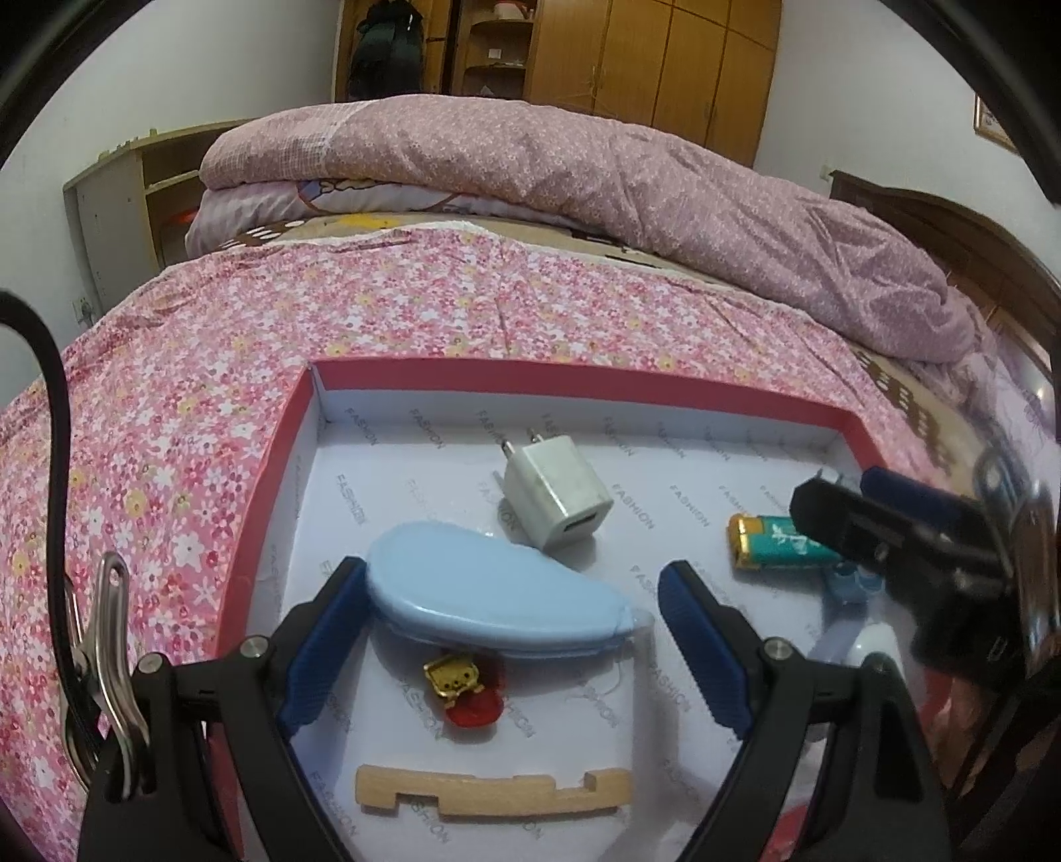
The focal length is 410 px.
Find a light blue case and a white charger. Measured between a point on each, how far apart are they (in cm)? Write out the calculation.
Light blue case: pixel (498, 597), depth ≈ 10.2 cm
White charger: pixel (556, 493), depth ≈ 12.3 cm
Difference in the image plane ≈ 3.1 cm
Depth difference = 12.3 - 10.2 = 2.1 cm
Total distance = √(difference in the image plane² + depth difference²) = √(3.1² + 2.1²) = 3.7 cm
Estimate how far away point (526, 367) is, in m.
0.151
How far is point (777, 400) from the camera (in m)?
0.170
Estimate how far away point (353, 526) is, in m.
0.131
